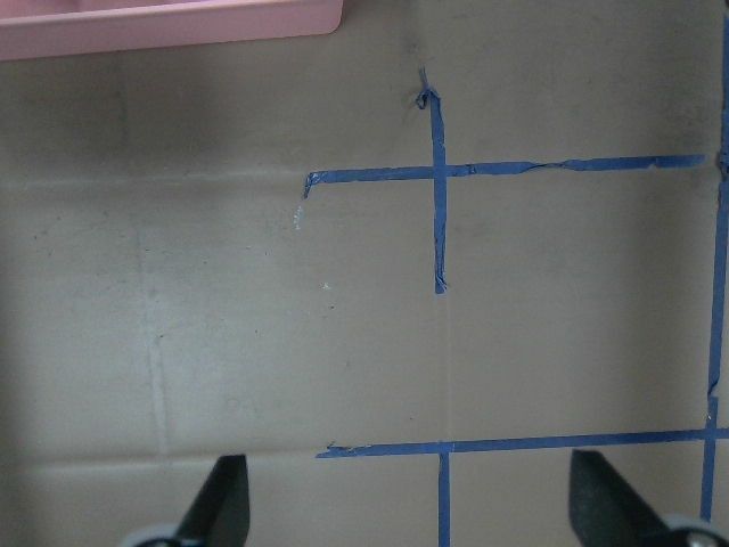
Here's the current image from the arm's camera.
Question: How far does the surface at (x=306, y=124) lie from the point of view of this shot? A rough figure will do. Reply in plain English.
Answer: By my estimate, the surface at (x=306, y=124) is 43 cm from the camera.

Question: For this image, determine the depth of the surface at (x=68, y=386). A rough figure will do. Reply in plain English.
Answer: Relative to the camera, the surface at (x=68, y=386) sits at a depth of 46 cm.

Question: Depth reading at the surface at (x=87, y=298)? A rough figure will do. Reply in plain English.
Answer: The z-distance from the camera to the surface at (x=87, y=298) is 45 cm.

Question: How far from the camera would you say the surface at (x=287, y=162) is? A rough figure will do. Reply in plain English.
Answer: The estimated depth of the surface at (x=287, y=162) from the camera is 44 cm.

